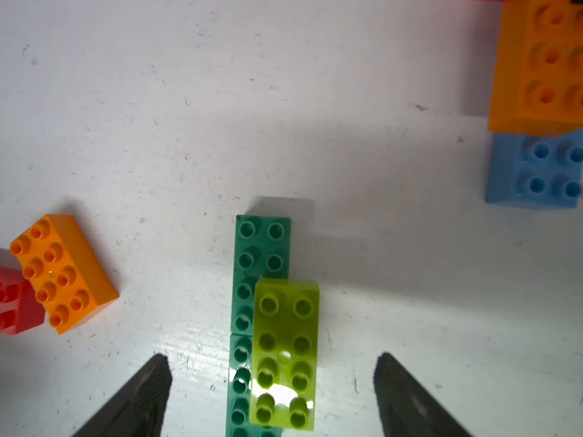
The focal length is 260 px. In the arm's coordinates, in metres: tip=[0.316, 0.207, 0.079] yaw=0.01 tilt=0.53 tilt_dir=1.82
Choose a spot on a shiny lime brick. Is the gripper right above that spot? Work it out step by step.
Shiny lime brick: at (285, 351)
Going straight down, the gripper lands at: (281, 335)
Offset right in the picture ~ 0.002 m
Offset up in the picture ~ -0.007 m
Picture right, in the arm's axes = (cos(yaw), sin(yaw)) = (cos(0.01), sin(0.01)) = (1.000, 0.010)
Picture up, in the arm's axes = (-sin(yaw), cos(yaw)) = (-0.010, 1.000)
Move = offset right * picture right + offset up * picture up = 0.002 * (1.000, 0.010) + (-0.007) * (-0.010, 1.000) = (0.002, -0.007) m
New position = tip + move = (0.316, 0.207) + (0.002, -0.007) = (0.318, 0.200) m
Length of the move = sqrt(0.002**2 + (-0.007)**2) = 0.007 m
Lined up (within 0.02 m)? 0.007 < 0.02, so yes
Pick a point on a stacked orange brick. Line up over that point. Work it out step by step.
Stacked orange brick: at (548, 59)
Going straight down, the gripper lands at: (281, 335)
Offset right in the picture ~ 0.119 m
Offset up in the picture ~ 0.119 m
Picture right, in the arm's axes = (cos(yaw), sin(yaw)) = (cos(0.01), sin(0.01)) = (1.000, 0.010)
Picture up, in the arm's axes = (-sin(yaw), cos(yaw)) = (-0.010, 1.000)
Move = offset right * picture right + offset up * picture up = 0.119 * (1.000, 0.010) + 0.119 * (-0.010, 1.000) = (0.118, 0.120) m
New position = tip + move = (0.316, 0.207) + (0.118, 0.120) = (0.434, 0.327) m
Length of the move = sqrt(0.118**2 + 0.120**2) = 0.168 m
Lined up before the move (within 0.02 m)? 0.168 >= 0.02, so no
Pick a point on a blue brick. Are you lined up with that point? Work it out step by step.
Blue brick: at (536, 171)
Going straight down, the gripper lands at: (281, 335)
Offset right in the picture ~ 0.129 m
Offset up in the picture ~ 0.076 m
Picture right, in the arm's axes = (cos(yaw), sin(yaw)) = (cos(0.01), sin(0.01)) = (1.000, 0.010)
Picture up, in the arm's axes = (-sin(yaw), cos(yaw)) = (-0.010, 1.000)
Move = offset right * picture right + offset up * picture up = 0.129 * (1.000, 0.010) + 0.076 * (-0.010, 1.000) = (0.128, 0.077) m
New position = tip + move = (0.316, 0.207) + (0.128, 0.077) = (0.444, 0.284) m
Length of the move = sqrt(0.128**2 + 0.077**2) = 0.149 m
Lined up (within 0.02 m)? 0.149 >= 0.02, so no
